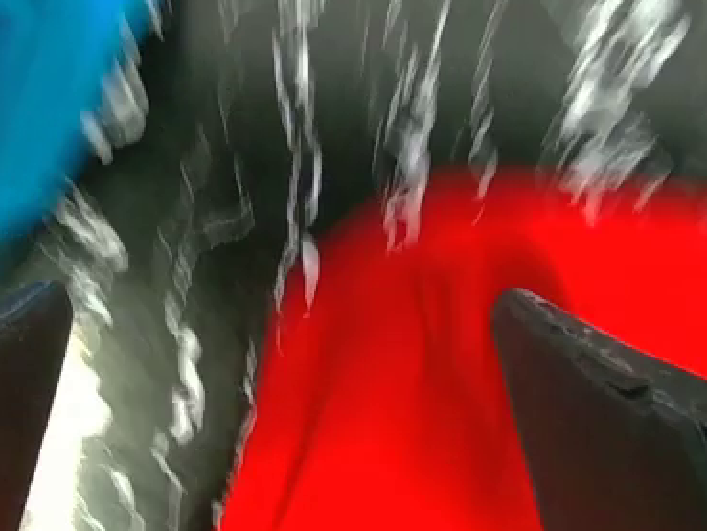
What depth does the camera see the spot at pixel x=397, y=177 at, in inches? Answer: Its depth is about 15.0 inches.
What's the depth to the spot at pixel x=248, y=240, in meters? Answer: 0.366 meters, roughly.
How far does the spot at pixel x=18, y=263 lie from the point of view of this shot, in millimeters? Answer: Roughly 344 millimeters from the viewpoint.
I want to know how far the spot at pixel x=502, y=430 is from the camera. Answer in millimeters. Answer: Roughly 386 millimeters from the viewpoint.
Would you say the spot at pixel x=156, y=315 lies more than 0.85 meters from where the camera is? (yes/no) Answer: no
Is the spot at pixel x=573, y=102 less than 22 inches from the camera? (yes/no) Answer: yes
